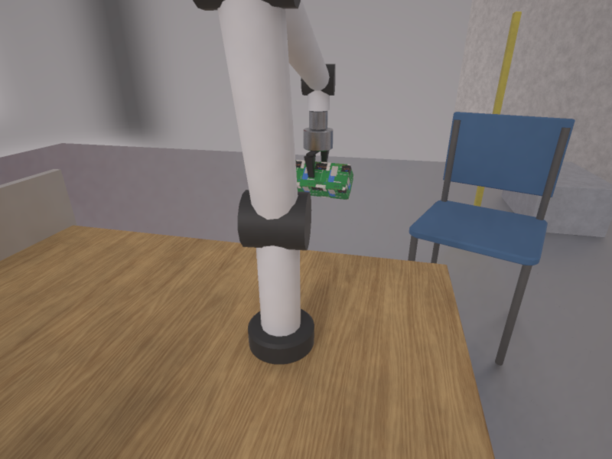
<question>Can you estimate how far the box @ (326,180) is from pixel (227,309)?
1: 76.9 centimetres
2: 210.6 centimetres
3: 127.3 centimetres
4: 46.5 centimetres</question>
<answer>4</answer>
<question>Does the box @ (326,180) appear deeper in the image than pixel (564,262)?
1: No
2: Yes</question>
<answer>1</answer>
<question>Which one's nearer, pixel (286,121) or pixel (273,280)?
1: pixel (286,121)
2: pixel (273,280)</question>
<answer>1</answer>
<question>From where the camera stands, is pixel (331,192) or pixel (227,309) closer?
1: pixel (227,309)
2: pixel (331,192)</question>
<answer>1</answer>
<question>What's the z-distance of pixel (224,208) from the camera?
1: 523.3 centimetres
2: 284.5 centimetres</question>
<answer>2</answer>
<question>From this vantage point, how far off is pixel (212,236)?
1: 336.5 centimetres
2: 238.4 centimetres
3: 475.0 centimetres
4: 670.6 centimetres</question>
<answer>2</answer>
